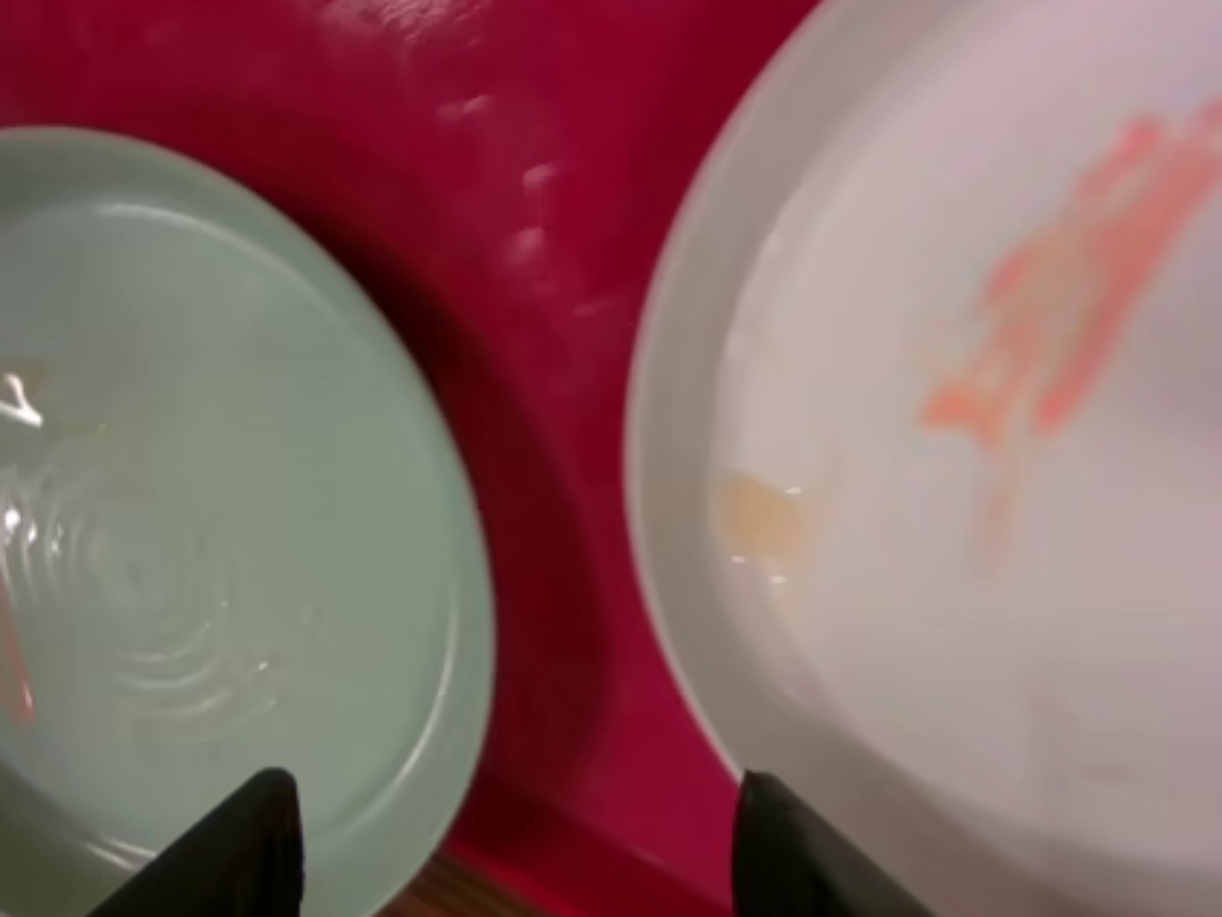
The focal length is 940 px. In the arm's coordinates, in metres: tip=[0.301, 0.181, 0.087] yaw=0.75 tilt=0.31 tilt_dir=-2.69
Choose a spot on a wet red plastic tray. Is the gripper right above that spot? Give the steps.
Wet red plastic tray: pixel (471, 105)
Spot straight below the gripper: (641, 540)
Offset right in the picture ~ -0.038 m
Offset up in the picture ~ 0.071 m
Picture right, in the arm's axes = (cos(yaw), sin(yaw)) = (cos(0.75), sin(0.75)) = (0.732, 0.682)
Picture up, in the arm's axes = (-sin(yaw), cos(yaw)) = (-0.682, 0.732)
Move = offset right * picture right + offset up * picture up = -0.038 * (0.732, 0.682) + 0.071 * (-0.682, 0.732) = (-0.076, 0.026) m
Target = tip + move = (0.301, 0.181) + (-0.076, 0.026) = (0.225, 0.207) m
Distance to move = sqrt((-0.076)**2 + 0.026**2) = 0.080 m
Lined up (within 0.02 m)? 0.080 >= 0.02, so no
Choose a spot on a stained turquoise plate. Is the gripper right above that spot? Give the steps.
Stained turquoise plate: pixel (116, 552)
Spot straight below the gripper: (641, 540)
Offset right in the picture ~ -0.129 m
Offset up in the picture ~ -0.029 m
Picture right, in the arm's axes = (cos(yaw), sin(yaw)) = (cos(0.75), sin(0.75)) = (0.732, 0.682)
Picture up, in the arm's axes = (-sin(yaw), cos(yaw)) = (-0.682, 0.732)
Move = offset right * picture right + offset up * picture up = -0.129 * (0.732, 0.682) + (-0.029) * (-0.682, 0.732) = (-0.075, -0.109) m
Target = tip + move = (0.301, 0.181) + (-0.075, -0.109) = (0.226, 0.072) m
Distance to move = sqrt((-0.075)**2 + (-0.109)**2) = 0.132 m
Lined up (within 0.02 m)? 0.132 >= 0.02, so no
